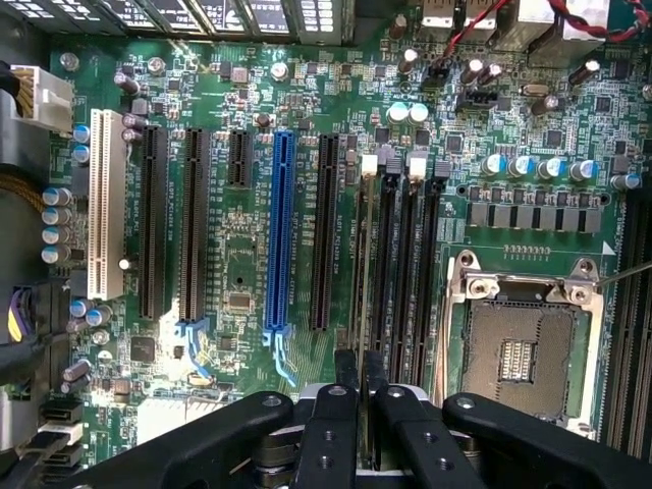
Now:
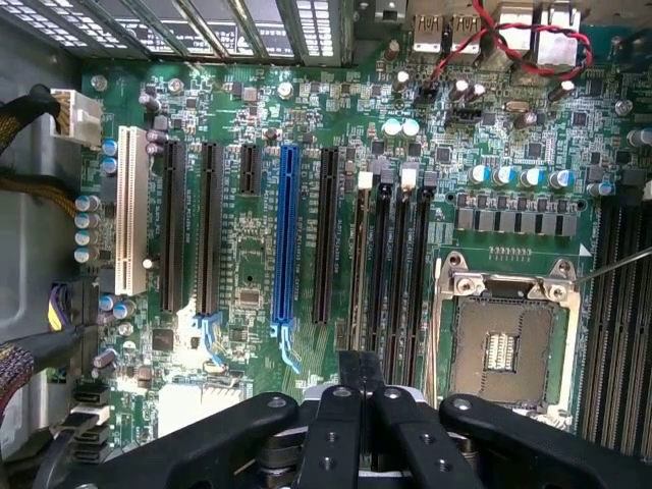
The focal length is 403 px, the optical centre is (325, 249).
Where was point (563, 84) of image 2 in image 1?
[588, 64]
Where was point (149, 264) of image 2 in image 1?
[126, 265]
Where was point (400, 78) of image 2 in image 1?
[408, 57]
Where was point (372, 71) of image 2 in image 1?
[375, 51]
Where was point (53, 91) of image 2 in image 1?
[13, 67]
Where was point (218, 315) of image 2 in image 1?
[204, 321]
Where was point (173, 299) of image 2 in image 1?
[154, 303]
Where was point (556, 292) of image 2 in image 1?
[578, 295]
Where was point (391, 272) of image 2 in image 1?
[397, 273]
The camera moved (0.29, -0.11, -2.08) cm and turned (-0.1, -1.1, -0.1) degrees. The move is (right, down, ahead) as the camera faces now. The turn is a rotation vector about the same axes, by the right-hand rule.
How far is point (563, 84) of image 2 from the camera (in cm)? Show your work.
Match in image 1: (588, 64)
Lens distortion: small
Without the rotation = (588, 64) rotated by (0.1, 1.1, 0.1) degrees = (600, 61)
Shift in x = 600 - 563 = 37 px
Pixels from centre = 600 - 325 = 275 px
Depth = (focal length * move right - pixels from centre * move ahead) / shift = (403 * 0.29 - 275 * (-2.08)) / 37 = (116.87 - (-572)) / 37 = 688.87 / 37 = 18.6 cm
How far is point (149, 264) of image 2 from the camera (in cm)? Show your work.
Match in image 1: (126, 265)
Lens distortion: small
Without the rotation = (126, 265) rotated by (0.1, 1.1, 0.1) degrees = (136, 264)
Shift in x = 136 - 149 = -13 px
Pixels from centre = 136 - 325 = -189 px
Depth = (focal length * move right - pixels from centre * move ahead) / shift = (403 * 0.29 - (-189) * (-2.08)) / (-13) = (116.87 - 393.12) / (-13) = -276.25 / (-13) = 21.2 cm
